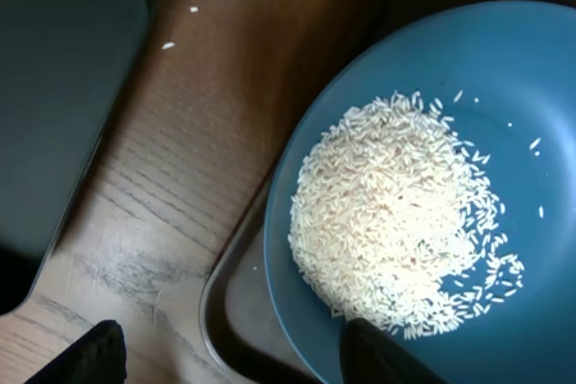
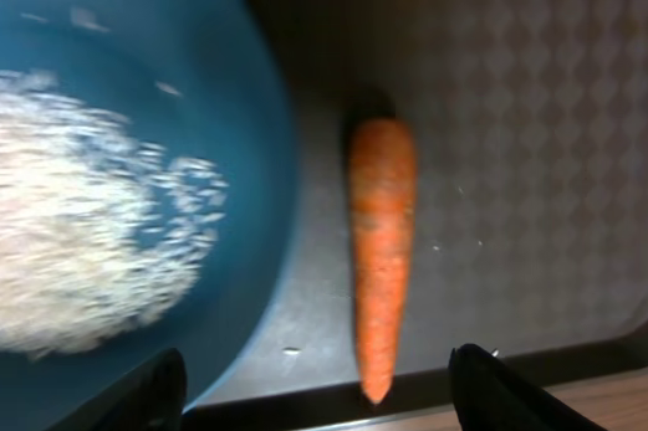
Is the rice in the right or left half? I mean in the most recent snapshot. Left.
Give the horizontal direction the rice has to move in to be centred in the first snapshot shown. Left.
